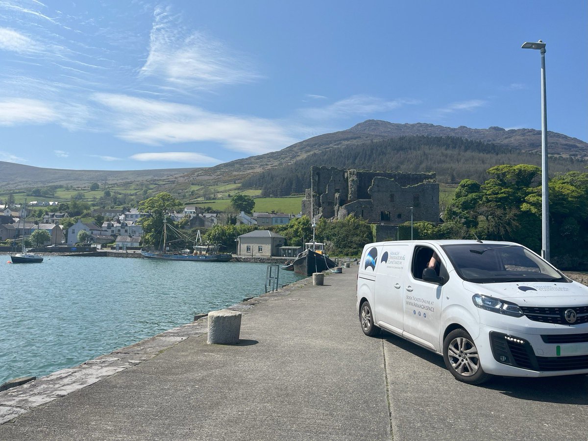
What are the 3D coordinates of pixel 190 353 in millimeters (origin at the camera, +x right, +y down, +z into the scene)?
(-1764, 2267, 7605)

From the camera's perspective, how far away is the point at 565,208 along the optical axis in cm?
5088

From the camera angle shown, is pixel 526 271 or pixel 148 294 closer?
pixel 526 271

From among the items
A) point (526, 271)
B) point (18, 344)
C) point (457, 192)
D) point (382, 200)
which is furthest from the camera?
point (382, 200)

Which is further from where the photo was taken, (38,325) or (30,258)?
(30,258)

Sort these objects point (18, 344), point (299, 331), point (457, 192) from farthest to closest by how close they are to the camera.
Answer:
1. point (457, 192)
2. point (18, 344)
3. point (299, 331)

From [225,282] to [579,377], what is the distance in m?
35.9

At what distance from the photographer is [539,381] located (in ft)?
19.3

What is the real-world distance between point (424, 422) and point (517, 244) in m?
3.89

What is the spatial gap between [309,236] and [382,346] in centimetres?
6820

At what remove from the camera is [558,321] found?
5137mm

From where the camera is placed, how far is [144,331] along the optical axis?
17.2m

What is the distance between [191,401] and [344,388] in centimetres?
188

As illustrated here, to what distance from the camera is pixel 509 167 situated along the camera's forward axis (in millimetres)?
56688

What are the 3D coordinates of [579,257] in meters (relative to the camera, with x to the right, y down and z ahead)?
(32.92, 4.32, 51.28)

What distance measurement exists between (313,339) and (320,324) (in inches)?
73.1

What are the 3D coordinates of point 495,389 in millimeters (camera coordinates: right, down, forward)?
(2553, 2137, 5629)

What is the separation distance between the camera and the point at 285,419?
14.9 ft

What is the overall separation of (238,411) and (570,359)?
3820mm

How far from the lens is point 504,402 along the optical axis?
5.16 m

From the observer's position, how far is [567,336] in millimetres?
5094

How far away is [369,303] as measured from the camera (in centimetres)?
879

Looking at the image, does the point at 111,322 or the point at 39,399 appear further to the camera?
the point at 111,322
